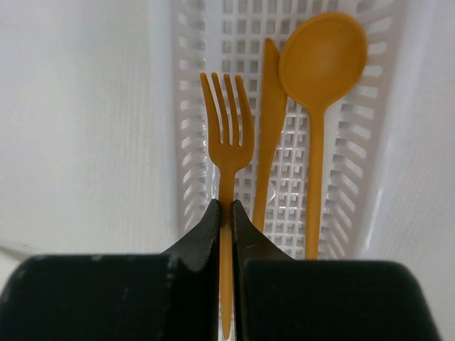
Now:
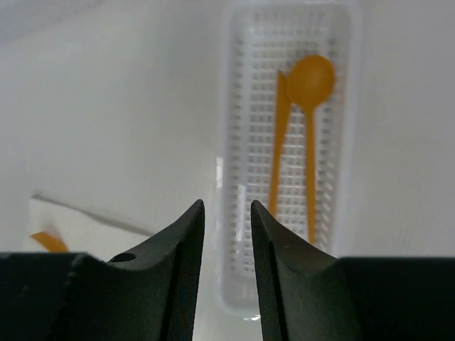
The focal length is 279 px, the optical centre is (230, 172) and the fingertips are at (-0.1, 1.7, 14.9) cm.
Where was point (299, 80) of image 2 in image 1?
[301, 62]
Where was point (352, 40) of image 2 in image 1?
out of view
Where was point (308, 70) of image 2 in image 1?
[316, 43]
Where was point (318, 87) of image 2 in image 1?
[333, 74]
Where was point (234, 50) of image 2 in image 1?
out of view
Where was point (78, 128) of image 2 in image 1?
out of view
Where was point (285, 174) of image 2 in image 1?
[275, 204]
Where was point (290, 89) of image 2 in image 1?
[285, 75]
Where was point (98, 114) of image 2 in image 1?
out of view
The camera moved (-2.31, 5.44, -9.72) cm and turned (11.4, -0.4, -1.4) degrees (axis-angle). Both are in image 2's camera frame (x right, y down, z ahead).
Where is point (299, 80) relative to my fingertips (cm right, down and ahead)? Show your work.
Match in image 1: (301, 62)
Lens distortion: small
Corrected for the turn = (301, 62) rotated by (-11.4, 0.4, 1.4) degrees = (301, 124)
Disparity in y = 124 - 80 = 44 px
Pixels from centre = 124 - 172 = -48 px
Depth = (focal length × move down - pixels from centre × move ahead) / disparity = (279 × 5.44 - (-48) × (-9.72)) / 44 = (1517.76 - 466.56) / 44 = 1051.2 / 44 = 23.9 cm
Right of the camera = (x - centre x) × depth / focal length = (299 - 230) × 23.9 / 279 = 5.9 cm
Down from the camera = (y - centre y) × depth / focal length = (80 - 172) × 23.9 / 279 = -7.9 cm
Offset = (right, down, depth) - fingertips = (5.9, -7.9, 23.9) - (-0.1, 1.7, 14.9) = (6.0, -9.6, 9.0) cm
Between the fingers? no
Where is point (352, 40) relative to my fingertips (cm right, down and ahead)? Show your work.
Match in image 1: out of view, so can't triangulate
Depth ≈ 22.4 cm
Right of the camera = (x - centre x) × depth / focal length = (352 - 230) × 22.4 / 279 = 9.8 cm
Down from the camera = (y - centre y) × depth / focal length = (40 - 172) × 22.4 / 279 = -10.6 cm
Offset = (right, down, depth) - fingertips = (9.8, -10.6, 22.4) - (-0.1, 1.7, 14.9) = (9.9, -12.3, 7.5) cm
Between the fingers? no
